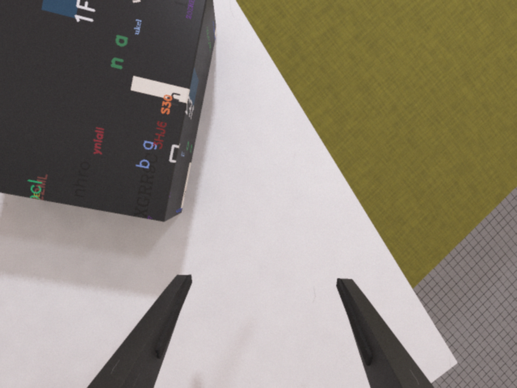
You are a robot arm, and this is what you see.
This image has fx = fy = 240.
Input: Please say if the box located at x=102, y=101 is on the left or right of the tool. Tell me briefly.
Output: Hmm, left.
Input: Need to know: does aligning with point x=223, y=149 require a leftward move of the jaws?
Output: yes
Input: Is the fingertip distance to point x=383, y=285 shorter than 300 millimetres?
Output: yes
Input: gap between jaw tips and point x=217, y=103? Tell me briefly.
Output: 139 millimetres.
